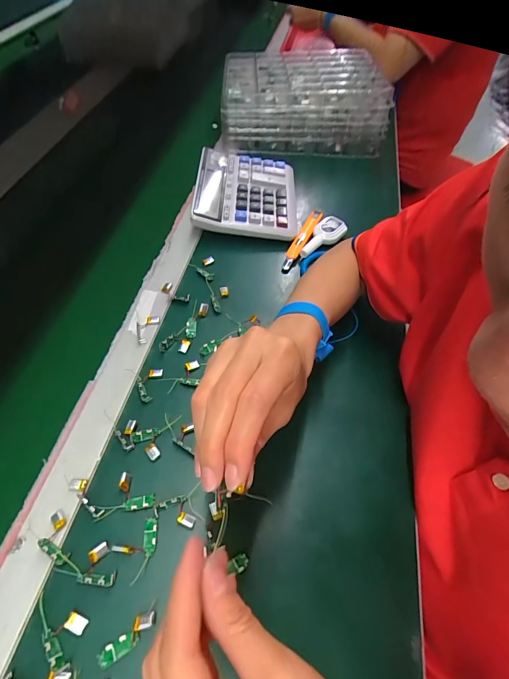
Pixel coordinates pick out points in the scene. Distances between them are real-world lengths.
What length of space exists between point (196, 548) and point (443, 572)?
0.255 metres

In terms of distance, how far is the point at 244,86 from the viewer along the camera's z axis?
0.633 meters

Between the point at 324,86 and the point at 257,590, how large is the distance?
72.3cm

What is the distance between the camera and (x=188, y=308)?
0.453m

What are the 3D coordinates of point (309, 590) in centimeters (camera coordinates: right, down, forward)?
(4.7, 21.2, 30.5)

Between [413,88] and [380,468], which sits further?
[413,88]

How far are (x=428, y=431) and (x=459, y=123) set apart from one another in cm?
98.6

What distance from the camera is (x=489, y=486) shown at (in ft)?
0.904

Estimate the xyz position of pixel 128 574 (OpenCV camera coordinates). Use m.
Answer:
(-0.103, 0.192, 0.296)

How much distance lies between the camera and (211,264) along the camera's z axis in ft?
1.638

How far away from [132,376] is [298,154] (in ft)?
1.712

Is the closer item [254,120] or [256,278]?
[256,278]

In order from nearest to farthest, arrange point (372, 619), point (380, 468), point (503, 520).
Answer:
1. point (503, 520)
2. point (372, 619)
3. point (380, 468)

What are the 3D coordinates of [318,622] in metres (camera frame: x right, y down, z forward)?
(0.052, 0.229, 0.293)

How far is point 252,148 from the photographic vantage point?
0.670 m

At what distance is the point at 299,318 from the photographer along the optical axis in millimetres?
325

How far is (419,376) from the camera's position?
348 millimetres

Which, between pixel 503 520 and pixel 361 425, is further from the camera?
pixel 361 425

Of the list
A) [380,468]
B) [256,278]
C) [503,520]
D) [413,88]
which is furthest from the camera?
[413,88]

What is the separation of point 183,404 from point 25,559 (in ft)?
0.593

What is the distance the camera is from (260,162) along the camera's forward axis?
591 millimetres

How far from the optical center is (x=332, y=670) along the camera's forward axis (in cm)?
27.4

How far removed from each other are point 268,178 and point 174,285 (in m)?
0.239
